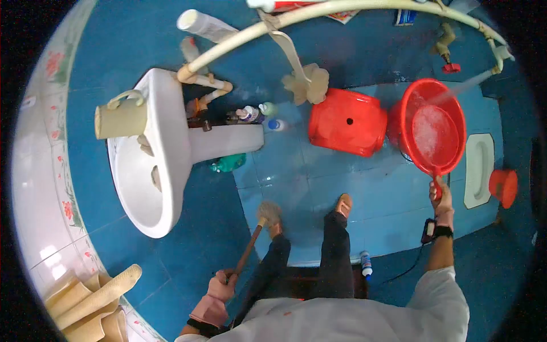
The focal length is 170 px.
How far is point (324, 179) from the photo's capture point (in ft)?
3.17

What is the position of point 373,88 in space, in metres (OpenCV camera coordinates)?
(0.504, -0.474, 0.730)

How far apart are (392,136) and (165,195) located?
3.292 ft

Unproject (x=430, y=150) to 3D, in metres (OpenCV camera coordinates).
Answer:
(0.525, -0.097, 0.421)

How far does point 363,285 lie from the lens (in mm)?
739

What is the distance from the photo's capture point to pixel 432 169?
1.310 feet

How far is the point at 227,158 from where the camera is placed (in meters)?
0.86

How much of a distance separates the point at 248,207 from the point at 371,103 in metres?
0.96

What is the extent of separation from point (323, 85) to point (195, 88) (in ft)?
1.36

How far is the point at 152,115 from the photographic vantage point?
0.25 metres

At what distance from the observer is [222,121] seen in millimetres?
793

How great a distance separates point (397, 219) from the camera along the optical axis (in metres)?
0.80

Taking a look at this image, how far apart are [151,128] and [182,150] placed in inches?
3.24

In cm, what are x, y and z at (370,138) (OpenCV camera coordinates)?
(38.3, -16.3, 63.5)

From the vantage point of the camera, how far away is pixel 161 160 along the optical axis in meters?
0.27

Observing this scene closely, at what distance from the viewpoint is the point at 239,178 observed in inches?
42.66
